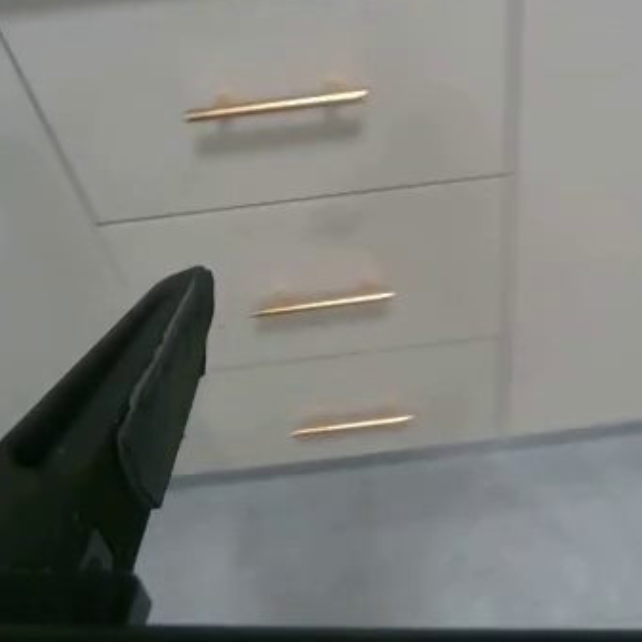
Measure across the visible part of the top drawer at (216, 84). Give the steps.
True size ~ 40.7 cm
Endpoints: (41, 103), (505, 55)
Size in pixels = sqrt((505 - 41)**2 + (103 - 55)**2) = 466 px
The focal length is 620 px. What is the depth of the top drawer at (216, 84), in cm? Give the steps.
Depth = focal length * true size / size in pixels = 620 * 40.7 / 466 = 54.2 cm
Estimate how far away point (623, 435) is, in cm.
103.8
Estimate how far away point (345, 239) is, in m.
0.663
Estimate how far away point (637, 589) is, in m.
0.886
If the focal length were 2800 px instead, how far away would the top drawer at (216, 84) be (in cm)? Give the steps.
Depth = focal length * true size / size in pixels = 2800 * 40.7 / 466 = 244.5 cm
